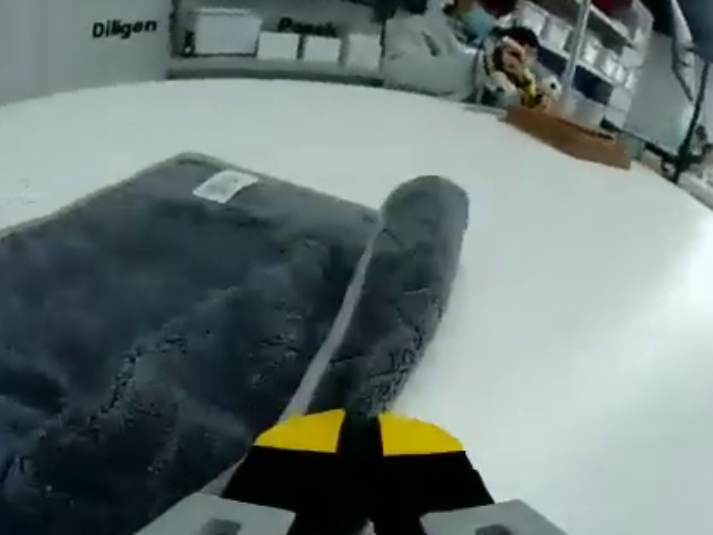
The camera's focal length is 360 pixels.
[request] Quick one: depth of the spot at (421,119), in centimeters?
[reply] About 62.8 cm.
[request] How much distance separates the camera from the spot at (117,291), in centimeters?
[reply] About 12.9 cm.
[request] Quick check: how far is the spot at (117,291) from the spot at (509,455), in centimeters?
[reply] About 17.8 cm.
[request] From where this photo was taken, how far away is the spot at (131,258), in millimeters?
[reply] About 165 mm.
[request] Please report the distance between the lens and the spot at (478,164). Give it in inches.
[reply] About 18.1 in.
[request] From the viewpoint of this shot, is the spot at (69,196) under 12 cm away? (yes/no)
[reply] No.
